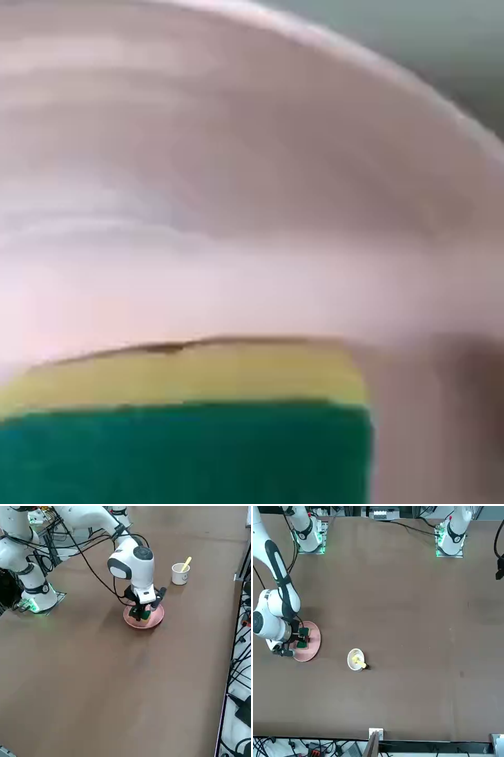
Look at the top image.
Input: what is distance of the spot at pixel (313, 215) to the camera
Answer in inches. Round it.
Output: The depth is 6 in.
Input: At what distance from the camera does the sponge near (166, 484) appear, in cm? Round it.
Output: I'd estimate 12 cm.
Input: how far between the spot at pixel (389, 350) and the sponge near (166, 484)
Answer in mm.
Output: It comes to 51 mm.
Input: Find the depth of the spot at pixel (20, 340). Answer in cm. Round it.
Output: Approximately 16 cm.
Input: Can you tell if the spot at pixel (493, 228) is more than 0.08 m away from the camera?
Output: yes
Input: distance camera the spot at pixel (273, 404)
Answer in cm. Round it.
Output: Its depth is about 12 cm.
